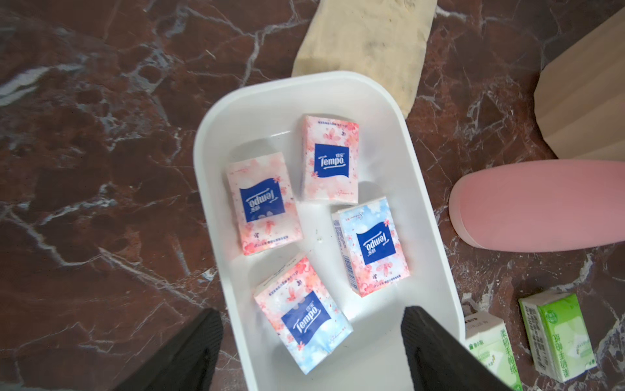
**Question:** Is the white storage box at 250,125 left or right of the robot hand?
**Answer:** The white storage box at 250,125? left.

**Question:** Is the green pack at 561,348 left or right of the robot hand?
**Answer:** The green pack at 561,348? right.

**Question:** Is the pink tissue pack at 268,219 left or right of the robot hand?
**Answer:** The pink tissue pack at 268,219? left.

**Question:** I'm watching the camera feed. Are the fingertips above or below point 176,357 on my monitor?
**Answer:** In the camera image, the fingertips are above point 176,357.

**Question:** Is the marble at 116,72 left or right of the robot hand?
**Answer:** The marble at 116,72? left.

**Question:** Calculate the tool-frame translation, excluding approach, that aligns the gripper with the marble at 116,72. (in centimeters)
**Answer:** Move the gripper 18.2 cm to the left and 9.0 cm up.

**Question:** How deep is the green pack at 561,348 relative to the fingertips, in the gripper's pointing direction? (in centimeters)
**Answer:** Looks like 7.4 cm.

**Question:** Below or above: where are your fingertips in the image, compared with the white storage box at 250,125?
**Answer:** The fingertips appear below the white storage box at 250,125 in the image.

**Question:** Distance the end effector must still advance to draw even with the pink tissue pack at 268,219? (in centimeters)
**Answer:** I'd say 9.2 cm.

